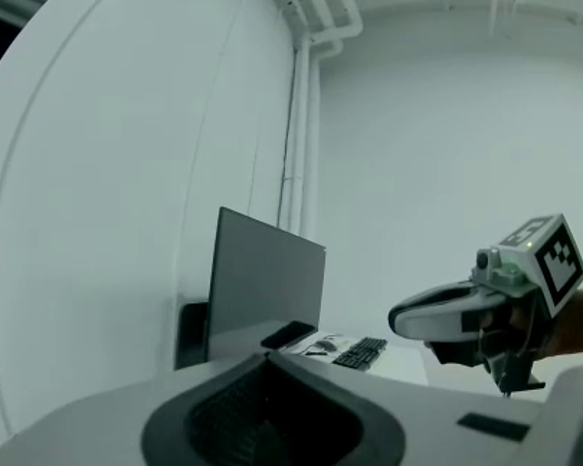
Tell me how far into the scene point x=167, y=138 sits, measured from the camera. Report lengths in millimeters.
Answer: 514 millimetres
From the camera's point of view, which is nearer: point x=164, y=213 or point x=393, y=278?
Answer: point x=164, y=213
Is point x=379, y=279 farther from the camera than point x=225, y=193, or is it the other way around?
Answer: point x=379, y=279
